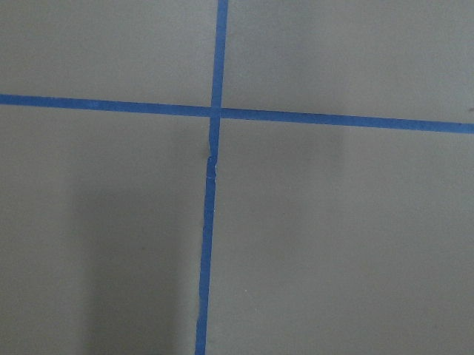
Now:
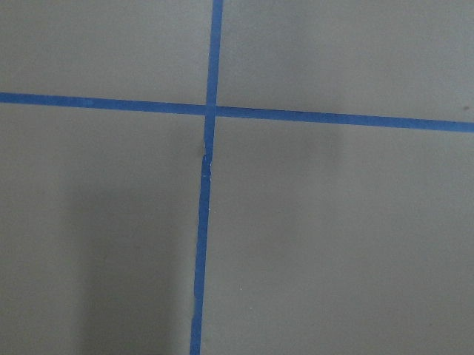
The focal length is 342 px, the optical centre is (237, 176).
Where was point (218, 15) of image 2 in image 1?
[223, 17]
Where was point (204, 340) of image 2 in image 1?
[209, 341]
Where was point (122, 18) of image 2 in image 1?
[127, 20]
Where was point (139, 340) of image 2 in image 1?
[145, 341]
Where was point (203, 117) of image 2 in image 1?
[208, 118]
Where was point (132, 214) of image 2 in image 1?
[138, 215]
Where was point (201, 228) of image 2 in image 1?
[206, 229]
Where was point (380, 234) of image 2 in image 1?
[385, 236]
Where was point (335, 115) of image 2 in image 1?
[340, 117]
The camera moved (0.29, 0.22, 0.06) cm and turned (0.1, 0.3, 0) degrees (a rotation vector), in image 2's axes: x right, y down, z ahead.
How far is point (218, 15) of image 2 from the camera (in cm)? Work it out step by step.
In image 1: (223, 17)
Lens distortion: small
Corrected for the turn = (223, 17) rotated by (-0.1, -0.3, 0) degrees = (221, 18)
Parallax in x = 221 - 218 = 3 px, too small to triangulate
Estimated depth ≈ 34.4 cm
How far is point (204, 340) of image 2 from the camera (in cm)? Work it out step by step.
In image 1: (209, 341)
Lens distortion: small
Corrected for the turn = (209, 341) rotated by (-0.1, -0.3, 0) degrees = (207, 342)
Parallax in x = 207 - 204 = 3 px, too small to triangulate
Estimated depth ≈ 33.8 cm
